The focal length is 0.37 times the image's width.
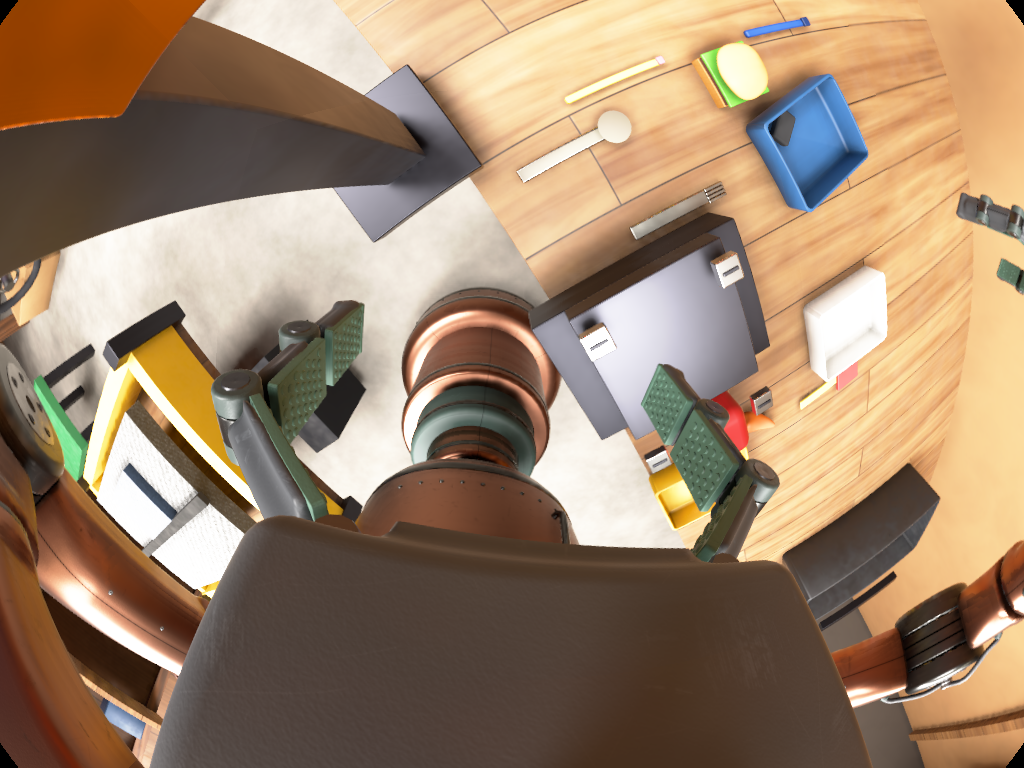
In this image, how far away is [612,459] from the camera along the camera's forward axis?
1598 millimetres

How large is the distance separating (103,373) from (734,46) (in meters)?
2.913

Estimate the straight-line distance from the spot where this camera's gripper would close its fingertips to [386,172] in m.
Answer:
0.227

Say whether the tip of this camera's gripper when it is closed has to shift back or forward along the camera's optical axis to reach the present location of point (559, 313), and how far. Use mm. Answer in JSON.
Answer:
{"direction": "forward", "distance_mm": 218}

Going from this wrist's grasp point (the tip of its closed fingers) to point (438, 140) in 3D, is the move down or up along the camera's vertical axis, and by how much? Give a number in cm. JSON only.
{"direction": "up", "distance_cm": 22.6}

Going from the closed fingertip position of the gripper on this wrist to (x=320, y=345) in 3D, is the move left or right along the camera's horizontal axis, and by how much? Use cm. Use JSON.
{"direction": "left", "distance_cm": 6.6}

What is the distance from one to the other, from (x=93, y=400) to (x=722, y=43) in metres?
3.303

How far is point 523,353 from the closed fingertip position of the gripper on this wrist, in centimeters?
86.3

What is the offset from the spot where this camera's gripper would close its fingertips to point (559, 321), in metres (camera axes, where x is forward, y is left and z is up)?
(0.221, -0.050, 0.053)

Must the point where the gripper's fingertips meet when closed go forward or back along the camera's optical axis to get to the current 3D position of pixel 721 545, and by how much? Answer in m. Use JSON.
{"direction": "back", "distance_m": 0.093}

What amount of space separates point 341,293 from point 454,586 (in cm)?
134.5

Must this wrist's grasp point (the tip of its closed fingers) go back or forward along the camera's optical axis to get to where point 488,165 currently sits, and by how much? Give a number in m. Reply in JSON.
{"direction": "forward", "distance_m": 0.191}

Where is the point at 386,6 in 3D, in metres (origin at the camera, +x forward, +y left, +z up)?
(0.252, 0.140, 0.421)

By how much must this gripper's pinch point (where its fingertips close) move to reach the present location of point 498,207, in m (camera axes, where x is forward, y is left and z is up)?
(0.215, 0.015, 0.182)

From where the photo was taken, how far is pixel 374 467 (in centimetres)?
159.8

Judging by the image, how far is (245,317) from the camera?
4.002ft

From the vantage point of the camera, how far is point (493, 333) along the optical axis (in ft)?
3.411

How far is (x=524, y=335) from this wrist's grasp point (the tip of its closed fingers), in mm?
926

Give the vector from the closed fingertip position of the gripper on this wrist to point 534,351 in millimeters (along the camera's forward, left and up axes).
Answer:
(942, -66, 83)

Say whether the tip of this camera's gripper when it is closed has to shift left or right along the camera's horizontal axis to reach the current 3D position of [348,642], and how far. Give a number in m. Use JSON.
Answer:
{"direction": "left", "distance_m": 0.017}
